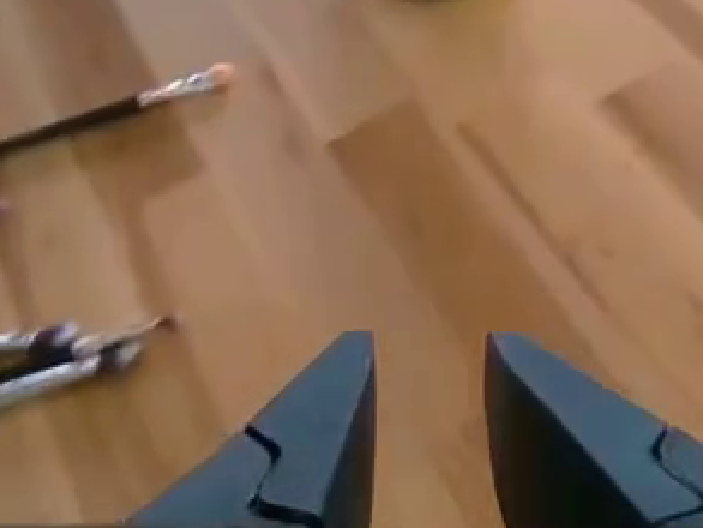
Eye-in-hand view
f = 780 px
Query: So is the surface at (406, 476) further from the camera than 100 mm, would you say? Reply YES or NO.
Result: YES.
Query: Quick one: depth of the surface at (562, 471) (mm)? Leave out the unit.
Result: 76
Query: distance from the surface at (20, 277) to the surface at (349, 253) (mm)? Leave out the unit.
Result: 127
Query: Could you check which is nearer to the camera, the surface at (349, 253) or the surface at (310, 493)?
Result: surface at (310, 493)
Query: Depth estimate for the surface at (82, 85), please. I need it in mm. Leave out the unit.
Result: 337
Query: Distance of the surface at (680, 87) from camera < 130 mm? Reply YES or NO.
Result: NO.
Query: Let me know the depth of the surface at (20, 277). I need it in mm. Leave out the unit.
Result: 298
